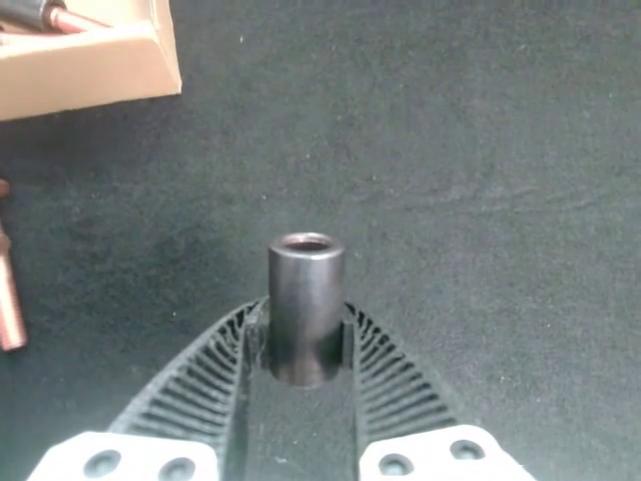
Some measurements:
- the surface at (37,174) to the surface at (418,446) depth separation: 13.1cm
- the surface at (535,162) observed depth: 21.9cm
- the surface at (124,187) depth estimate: 20.7cm
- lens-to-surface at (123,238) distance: 20.0cm
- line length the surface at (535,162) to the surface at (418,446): 18.1cm
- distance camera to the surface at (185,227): 20.3cm
